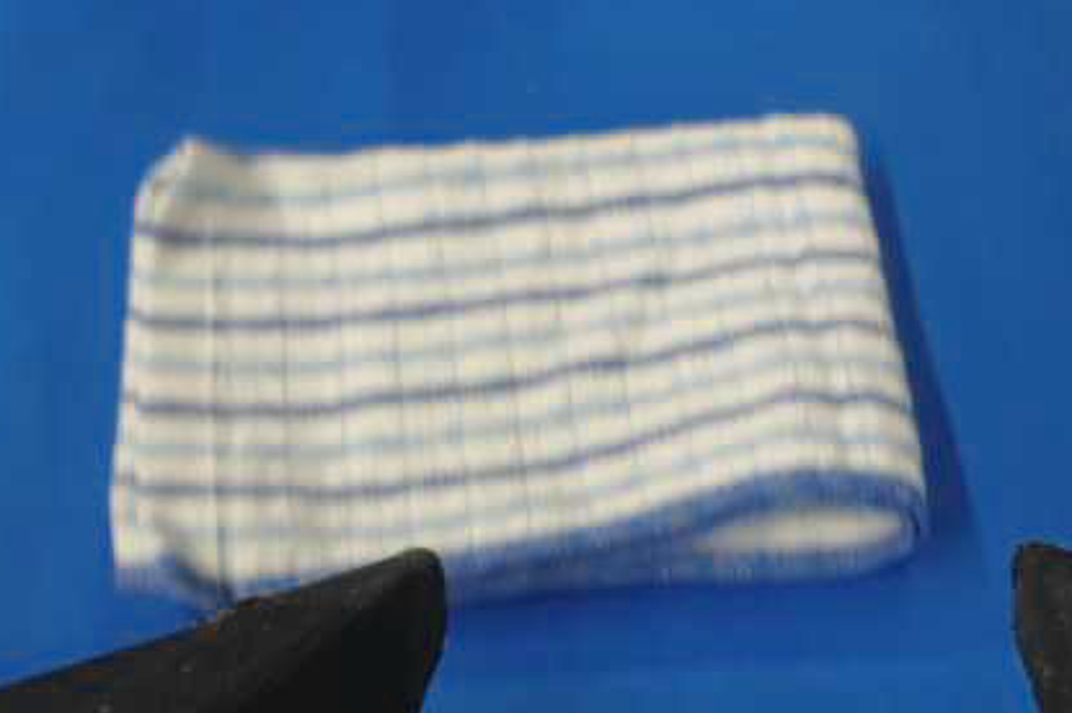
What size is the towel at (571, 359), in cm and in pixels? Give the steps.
Actual span ≈ 17.9 cm
Endpoints: (122, 377), (902, 346)
Apparent span = √((902 - 122)² + (377 - 346)²) = 781 px
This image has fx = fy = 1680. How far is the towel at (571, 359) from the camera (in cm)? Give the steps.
Distance = focal length · actual span / apparent span = 1680 · 17.9 / 781 = 38.5 cm
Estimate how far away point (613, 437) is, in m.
0.380
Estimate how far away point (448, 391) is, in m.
0.389
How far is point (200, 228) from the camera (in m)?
0.408
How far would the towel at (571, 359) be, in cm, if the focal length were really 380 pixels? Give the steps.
Distance = focal length · actual span / apparent span = 380 · 17.9 / 781 = 8.7 cm
